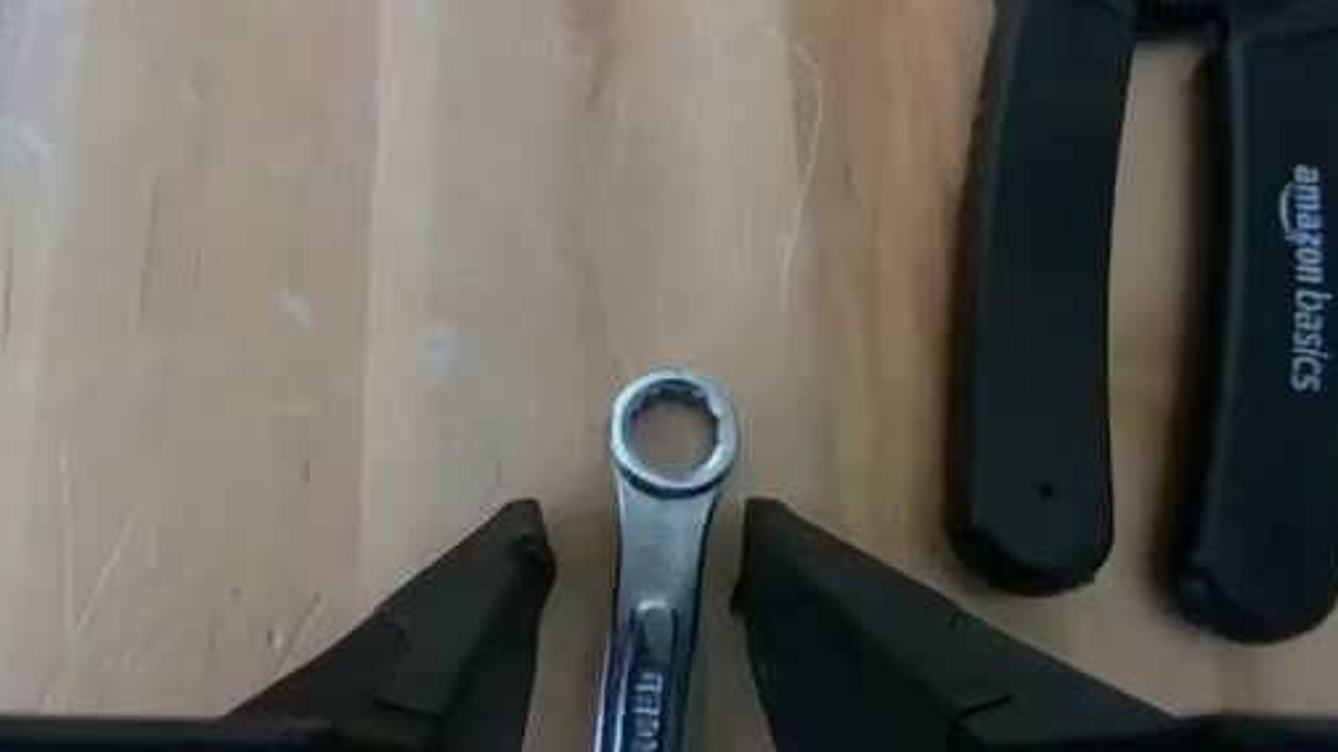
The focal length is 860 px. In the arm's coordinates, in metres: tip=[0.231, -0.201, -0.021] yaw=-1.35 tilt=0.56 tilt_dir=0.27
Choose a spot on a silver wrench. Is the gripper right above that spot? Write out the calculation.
Silver wrench: pixel (663, 483)
Going straight down, the gripper lands at: (649, 543)
Gap right in the image: about 0.000 m
Gap up in the image: about 0.006 m
Image right, in the arm's axes = (cos(yaw), sin(yaw)) = (cos(-1.35), sin(-1.35)) = (0.219, -0.976)
Image up, in the arm's axes = (-sin(yaw), cos(yaw)) = (0.976, 0.219)
Move = gap right * image right + gap up * image up = 0.000 * (0.219, -0.976) + 0.006 * (0.976, 0.219) = (0.006, 0.001) m
Target = tip + move = (0.231, -0.201) + (0.006, 0.001) = (0.237, -0.200) m
Distance to move = sqrt(0.006^2 + 0.001^2) = 0.006 m
Lined up (within 0.02 m)? 0.006 < 0.02, so yes
